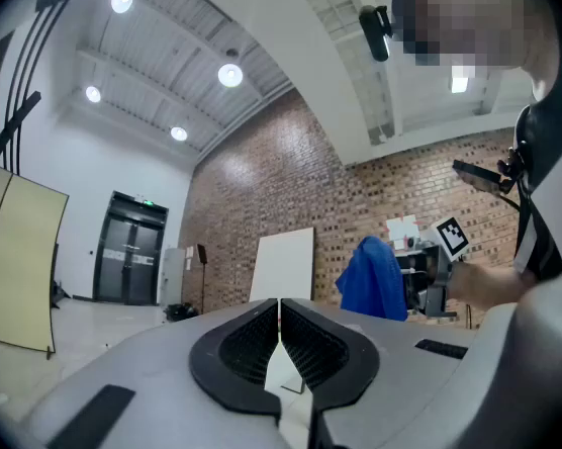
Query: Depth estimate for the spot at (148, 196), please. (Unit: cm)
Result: 410.9 cm, roughly.
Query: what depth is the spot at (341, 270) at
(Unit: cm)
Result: Its depth is about 162.3 cm.
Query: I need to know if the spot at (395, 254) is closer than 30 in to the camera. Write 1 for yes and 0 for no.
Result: 0
